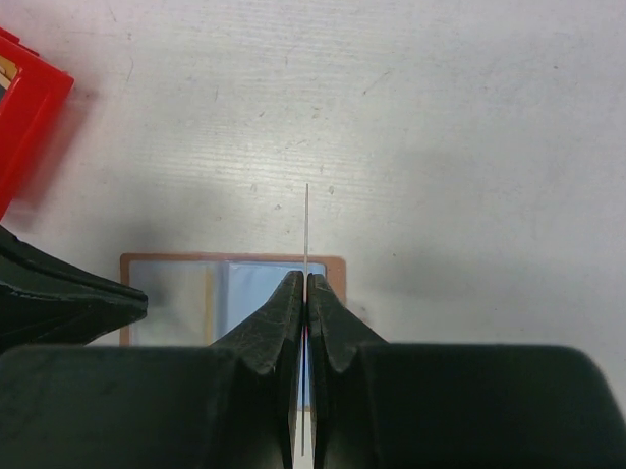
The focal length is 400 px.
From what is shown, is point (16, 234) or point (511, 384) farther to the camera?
point (16, 234)

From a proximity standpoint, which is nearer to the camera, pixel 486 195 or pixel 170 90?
pixel 486 195

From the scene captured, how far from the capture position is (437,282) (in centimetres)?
25.9

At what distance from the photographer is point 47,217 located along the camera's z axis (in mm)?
296

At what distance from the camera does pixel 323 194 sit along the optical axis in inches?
10.55

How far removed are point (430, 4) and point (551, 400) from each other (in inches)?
11.15

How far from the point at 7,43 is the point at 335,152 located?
0.207 m

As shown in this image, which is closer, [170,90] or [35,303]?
[35,303]

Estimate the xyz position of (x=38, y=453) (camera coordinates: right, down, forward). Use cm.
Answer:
(-2.0, 1.6, 2.8)

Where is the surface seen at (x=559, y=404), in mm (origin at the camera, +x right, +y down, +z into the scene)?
(19, 13, 31)

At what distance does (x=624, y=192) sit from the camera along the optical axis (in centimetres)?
24.3

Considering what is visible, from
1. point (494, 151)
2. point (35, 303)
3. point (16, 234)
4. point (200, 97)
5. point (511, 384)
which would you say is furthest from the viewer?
point (16, 234)

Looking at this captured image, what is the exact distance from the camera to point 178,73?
11.02 inches

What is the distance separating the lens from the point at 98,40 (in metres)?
0.288

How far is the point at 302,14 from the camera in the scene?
0.877 feet

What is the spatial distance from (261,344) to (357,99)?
0.715ft

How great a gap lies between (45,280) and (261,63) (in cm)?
18.6

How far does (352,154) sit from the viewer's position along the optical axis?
0.265 meters

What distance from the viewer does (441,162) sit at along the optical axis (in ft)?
0.844

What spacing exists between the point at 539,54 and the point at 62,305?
1.034ft

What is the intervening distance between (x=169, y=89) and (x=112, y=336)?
0.183 m

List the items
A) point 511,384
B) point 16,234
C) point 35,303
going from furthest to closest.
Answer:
point 16,234, point 35,303, point 511,384

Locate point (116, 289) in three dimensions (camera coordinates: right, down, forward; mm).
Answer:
(-116, 32, 235)
